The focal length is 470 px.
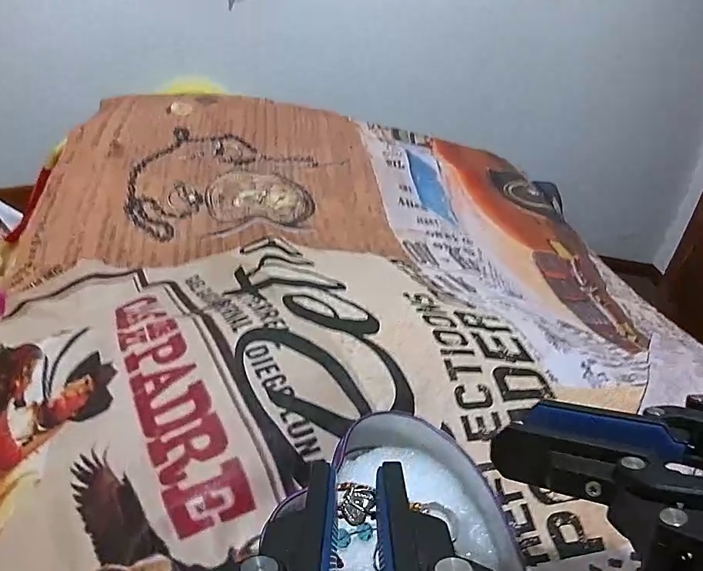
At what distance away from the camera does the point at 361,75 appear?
1.325 metres

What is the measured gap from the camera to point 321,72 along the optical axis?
4.250ft

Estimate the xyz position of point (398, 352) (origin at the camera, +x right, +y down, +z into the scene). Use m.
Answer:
(0.027, 0.038, 0.267)

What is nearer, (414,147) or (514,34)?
(414,147)

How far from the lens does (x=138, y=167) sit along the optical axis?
50.2 centimetres

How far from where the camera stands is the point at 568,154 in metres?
1.610

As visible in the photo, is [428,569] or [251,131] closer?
[428,569]

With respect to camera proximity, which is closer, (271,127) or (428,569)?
(428,569)

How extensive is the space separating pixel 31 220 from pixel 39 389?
264 mm

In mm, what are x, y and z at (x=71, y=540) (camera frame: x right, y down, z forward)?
(-125, 106, 158)

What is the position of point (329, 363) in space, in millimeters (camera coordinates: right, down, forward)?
(-12, 41, 249)

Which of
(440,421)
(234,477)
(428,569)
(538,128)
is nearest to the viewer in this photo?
(428,569)

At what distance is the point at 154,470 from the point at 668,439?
0.203 metres

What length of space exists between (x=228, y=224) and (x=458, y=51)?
45.94 inches

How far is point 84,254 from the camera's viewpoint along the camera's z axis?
0.389m

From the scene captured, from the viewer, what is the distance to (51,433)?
20.9 cm

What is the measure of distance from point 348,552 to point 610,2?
1836 mm

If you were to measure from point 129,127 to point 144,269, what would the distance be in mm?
250

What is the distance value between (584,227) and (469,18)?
1011 mm

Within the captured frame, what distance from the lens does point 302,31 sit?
1.212m

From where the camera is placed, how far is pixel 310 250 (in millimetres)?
431

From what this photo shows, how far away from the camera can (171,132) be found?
568 mm

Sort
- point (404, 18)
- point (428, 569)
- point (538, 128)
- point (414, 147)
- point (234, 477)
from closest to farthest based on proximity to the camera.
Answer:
point (428, 569)
point (234, 477)
point (414, 147)
point (404, 18)
point (538, 128)
